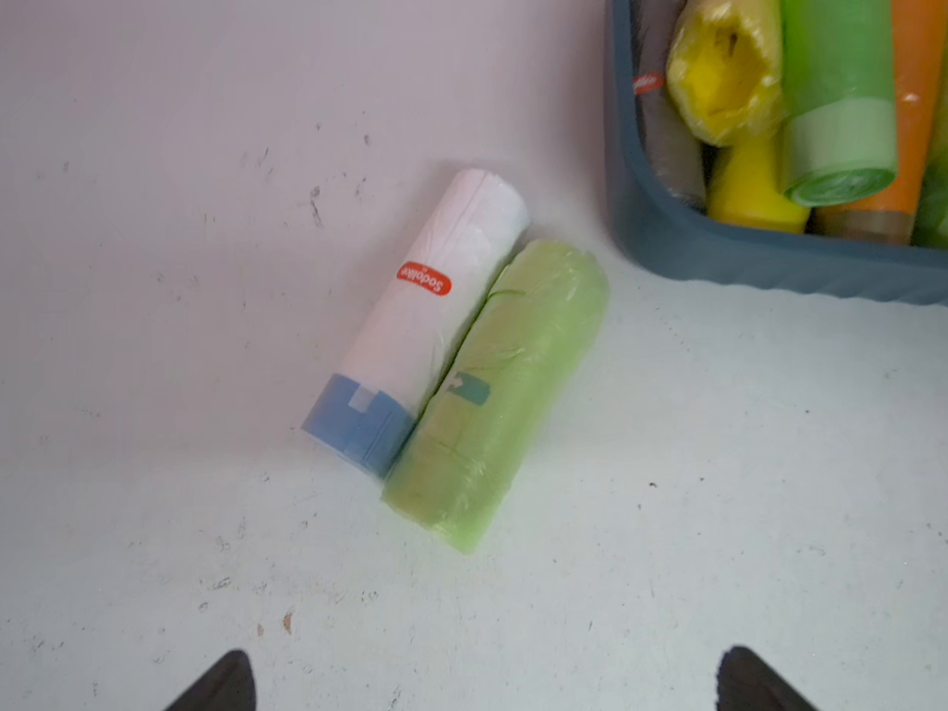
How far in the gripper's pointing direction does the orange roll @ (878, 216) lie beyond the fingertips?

19.2 centimetres in the pointing direction.

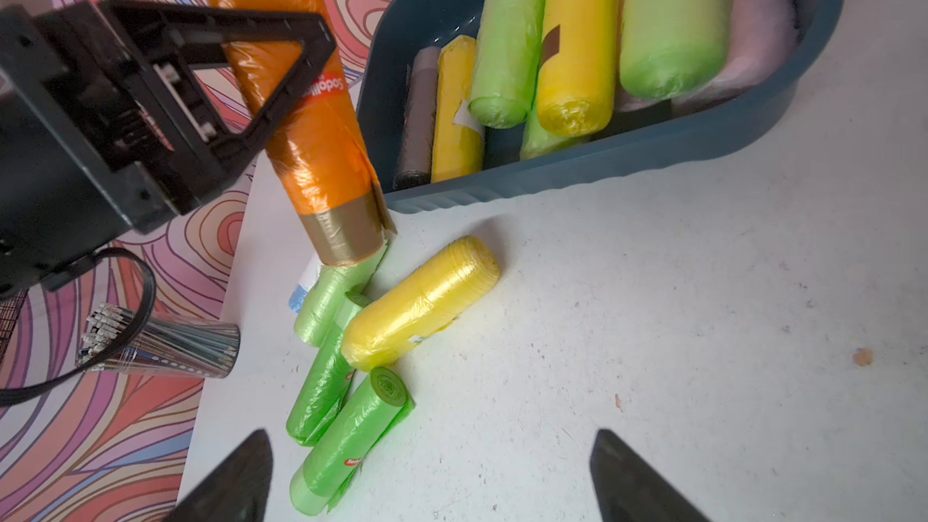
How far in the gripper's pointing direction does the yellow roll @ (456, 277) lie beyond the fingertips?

18.7 centimetres in the pointing direction.

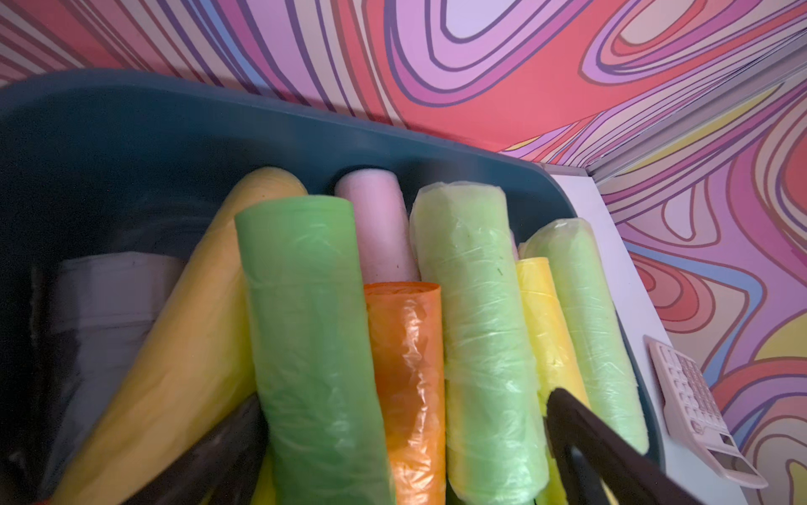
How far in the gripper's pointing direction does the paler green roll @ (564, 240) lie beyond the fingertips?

12.5 centimetres in the pointing direction.

